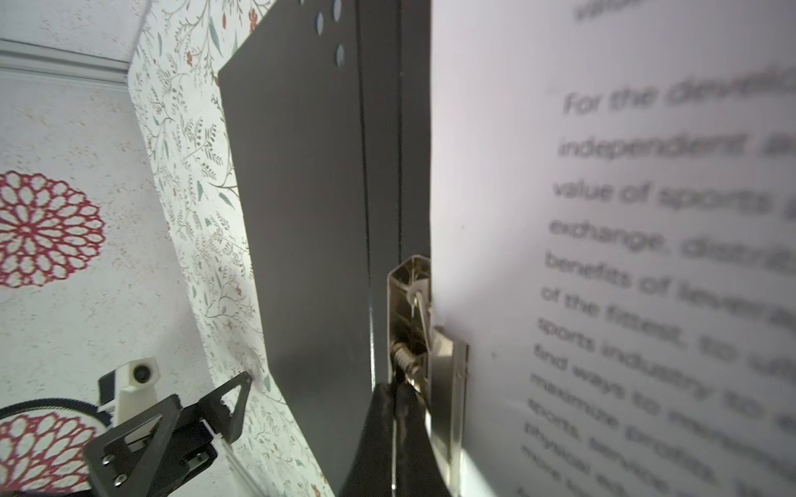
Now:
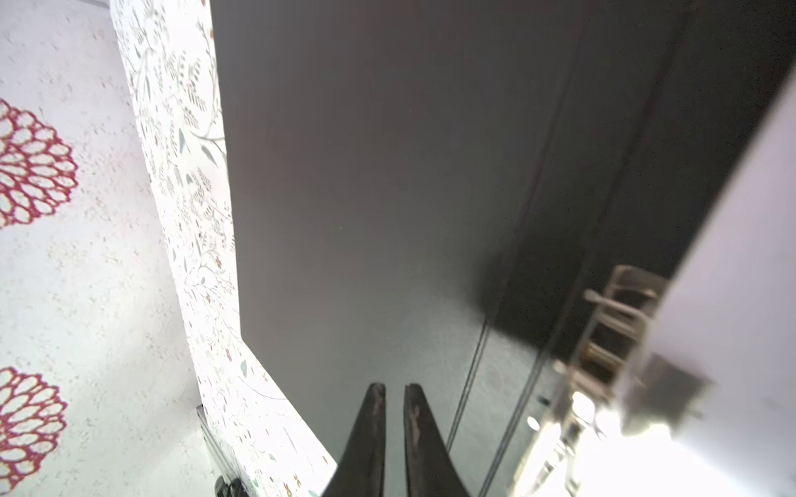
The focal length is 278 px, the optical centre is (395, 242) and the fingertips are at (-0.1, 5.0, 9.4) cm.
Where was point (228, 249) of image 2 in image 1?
[247, 277]
